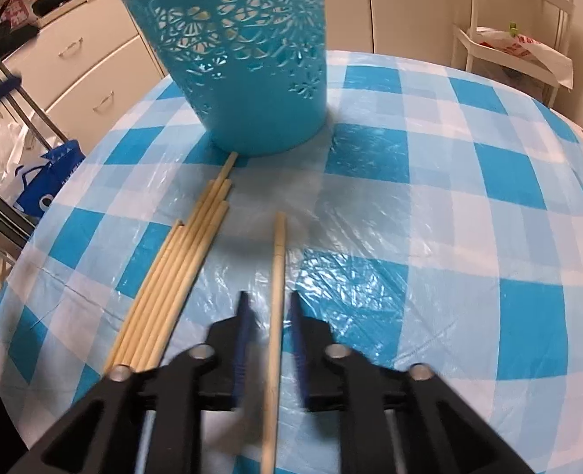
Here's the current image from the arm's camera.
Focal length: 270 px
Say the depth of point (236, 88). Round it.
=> 5 inches, roughly.
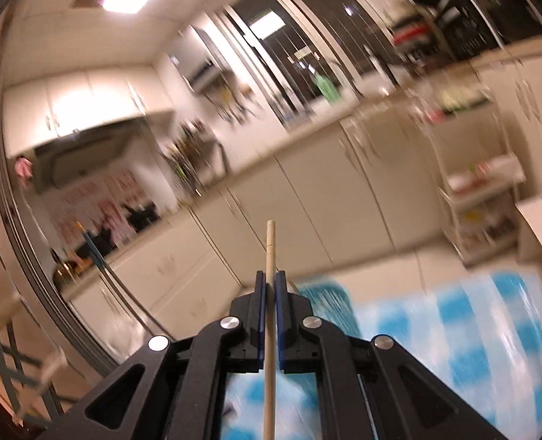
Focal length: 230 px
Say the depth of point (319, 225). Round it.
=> 47 inches, roughly.
